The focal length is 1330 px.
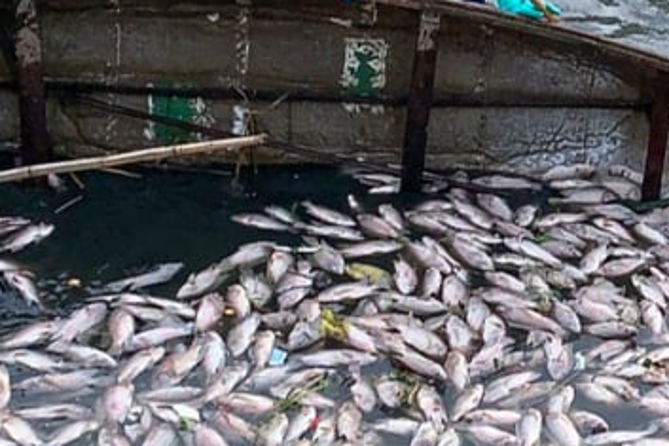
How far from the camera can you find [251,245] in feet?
24.0

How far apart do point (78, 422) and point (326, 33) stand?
2.92m

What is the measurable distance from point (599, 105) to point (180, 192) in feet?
8.28

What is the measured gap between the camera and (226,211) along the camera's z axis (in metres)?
7.75

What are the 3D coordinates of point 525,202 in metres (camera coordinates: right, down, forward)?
(1.13, -0.12, 7.83)

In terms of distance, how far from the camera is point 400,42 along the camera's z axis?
782cm

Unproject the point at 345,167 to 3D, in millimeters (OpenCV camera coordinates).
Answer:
(70, -329, 8016)

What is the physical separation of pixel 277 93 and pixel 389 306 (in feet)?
5.74

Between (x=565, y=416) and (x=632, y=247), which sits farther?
(x=632, y=247)

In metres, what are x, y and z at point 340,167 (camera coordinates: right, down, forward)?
(0.04, -0.33, 8.03)

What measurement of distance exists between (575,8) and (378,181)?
3.92m

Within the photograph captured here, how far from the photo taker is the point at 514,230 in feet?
24.5

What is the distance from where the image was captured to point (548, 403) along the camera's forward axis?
6107mm

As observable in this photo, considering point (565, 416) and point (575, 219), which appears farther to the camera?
point (575, 219)

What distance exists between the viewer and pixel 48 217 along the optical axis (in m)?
7.64

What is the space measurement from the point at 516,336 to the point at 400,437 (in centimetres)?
103

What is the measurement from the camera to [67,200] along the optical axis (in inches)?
307

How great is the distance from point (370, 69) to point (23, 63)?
195 centimetres

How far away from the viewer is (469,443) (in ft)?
19.2

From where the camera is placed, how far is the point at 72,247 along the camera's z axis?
7387 millimetres

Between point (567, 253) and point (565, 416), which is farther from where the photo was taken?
point (567, 253)
